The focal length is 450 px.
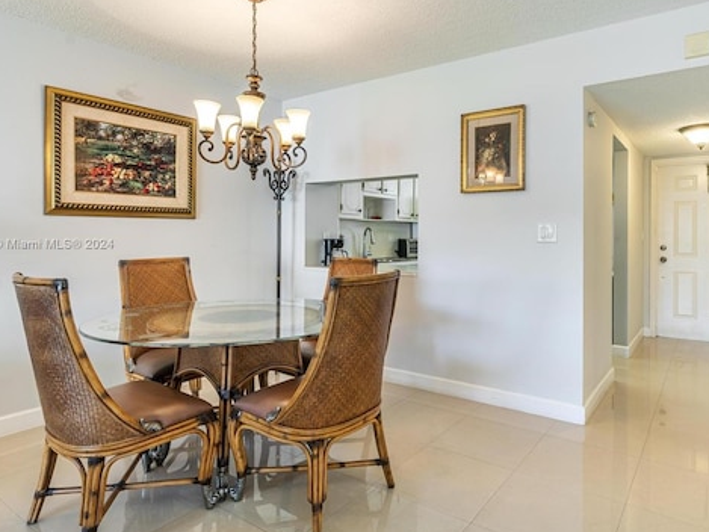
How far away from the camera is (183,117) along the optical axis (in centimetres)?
359

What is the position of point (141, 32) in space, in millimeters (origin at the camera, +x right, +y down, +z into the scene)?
(-1313, -1463, 2930)

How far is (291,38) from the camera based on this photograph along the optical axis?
9.53ft

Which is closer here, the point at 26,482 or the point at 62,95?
the point at 26,482

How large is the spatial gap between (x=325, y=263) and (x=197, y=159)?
4.71ft

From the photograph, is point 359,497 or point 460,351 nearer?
point 359,497

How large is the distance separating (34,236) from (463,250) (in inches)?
107

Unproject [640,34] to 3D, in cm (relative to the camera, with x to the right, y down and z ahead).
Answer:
(163, -133, 238)

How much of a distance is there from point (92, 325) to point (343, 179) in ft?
7.34

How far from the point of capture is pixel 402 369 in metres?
3.58

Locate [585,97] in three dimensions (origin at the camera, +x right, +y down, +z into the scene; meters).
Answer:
(1.44, -1.05, 2.63)

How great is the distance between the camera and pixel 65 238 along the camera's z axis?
3.10 m

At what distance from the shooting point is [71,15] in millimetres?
2768

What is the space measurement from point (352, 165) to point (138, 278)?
182 centimetres

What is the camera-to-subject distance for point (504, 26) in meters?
2.57

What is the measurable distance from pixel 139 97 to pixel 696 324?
576 centimetres

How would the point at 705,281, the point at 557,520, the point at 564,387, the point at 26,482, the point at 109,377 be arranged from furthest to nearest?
the point at 705,281 → the point at 109,377 → the point at 564,387 → the point at 26,482 → the point at 557,520

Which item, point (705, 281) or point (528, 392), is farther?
point (705, 281)

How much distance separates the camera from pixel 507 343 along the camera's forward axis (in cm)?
300

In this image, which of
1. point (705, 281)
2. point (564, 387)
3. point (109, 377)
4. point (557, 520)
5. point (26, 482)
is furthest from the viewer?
point (705, 281)

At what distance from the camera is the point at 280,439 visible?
5.98 ft

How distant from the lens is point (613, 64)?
8.14ft

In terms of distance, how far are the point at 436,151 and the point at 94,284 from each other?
2.50 meters
